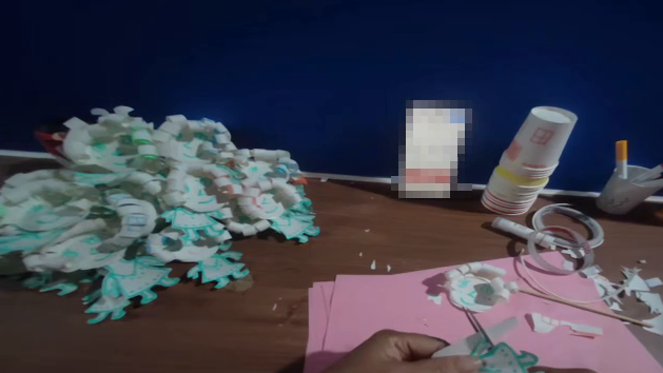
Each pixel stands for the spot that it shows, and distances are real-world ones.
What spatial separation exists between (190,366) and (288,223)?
21.3 centimetres

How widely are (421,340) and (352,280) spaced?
146 millimetres

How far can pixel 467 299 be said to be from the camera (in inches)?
12.18

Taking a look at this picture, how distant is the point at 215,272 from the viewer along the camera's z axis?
377mm

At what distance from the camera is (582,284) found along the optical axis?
1.026ft

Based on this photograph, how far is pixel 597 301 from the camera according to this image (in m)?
0.290

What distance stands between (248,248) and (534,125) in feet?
1.215

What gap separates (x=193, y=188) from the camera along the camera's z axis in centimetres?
40.5

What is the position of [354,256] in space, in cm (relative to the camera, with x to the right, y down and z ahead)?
(2.6, 10.7, 38.8)

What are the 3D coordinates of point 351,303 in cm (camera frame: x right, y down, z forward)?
(1.9, 15.8, 32.7)

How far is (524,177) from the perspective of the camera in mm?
385

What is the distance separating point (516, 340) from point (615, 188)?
1.068 feet

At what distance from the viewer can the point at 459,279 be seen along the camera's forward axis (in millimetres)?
329

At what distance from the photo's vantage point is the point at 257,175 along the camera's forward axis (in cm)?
46.3

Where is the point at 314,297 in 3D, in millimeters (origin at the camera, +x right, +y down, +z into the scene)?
(-18, 151, 339)

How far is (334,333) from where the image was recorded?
301 mm

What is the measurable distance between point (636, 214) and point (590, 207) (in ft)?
0.229
